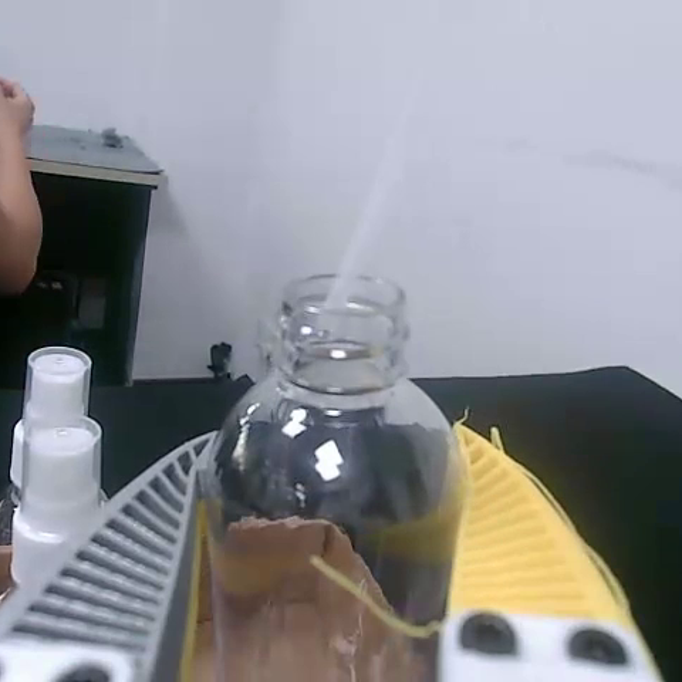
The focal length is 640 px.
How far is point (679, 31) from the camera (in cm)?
75.6
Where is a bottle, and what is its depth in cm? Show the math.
Position in the image: (336, 465)
Endpoints: (202, 478), (463, 478)
Size in pixels = 463 - 202 = 261 px
True size: about 4.5 cm
Distance from the camera = focal length * true size / size in pixels = 640 * 4.5 / 261 = 11.0 cm
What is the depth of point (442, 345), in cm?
111.3
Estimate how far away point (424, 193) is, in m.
1.158
